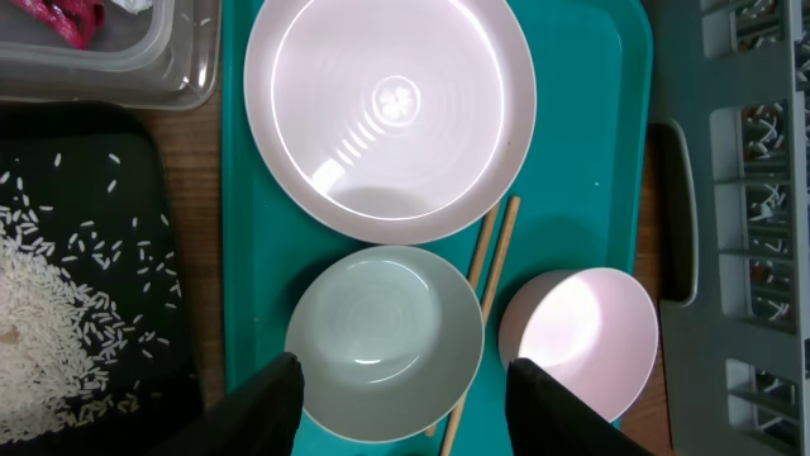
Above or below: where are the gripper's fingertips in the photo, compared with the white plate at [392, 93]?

Below.

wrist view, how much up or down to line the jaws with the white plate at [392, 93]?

Up 1.3 in.

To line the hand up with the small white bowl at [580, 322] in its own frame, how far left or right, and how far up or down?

Right 5.6 in, then down 5.6 in.

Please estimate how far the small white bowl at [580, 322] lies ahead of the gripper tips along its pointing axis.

About 7.7 in.

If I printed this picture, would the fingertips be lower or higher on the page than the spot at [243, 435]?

Higher.

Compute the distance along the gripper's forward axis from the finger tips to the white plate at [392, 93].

About 8.2 in.

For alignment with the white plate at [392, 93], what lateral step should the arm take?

Left 0.3 in.

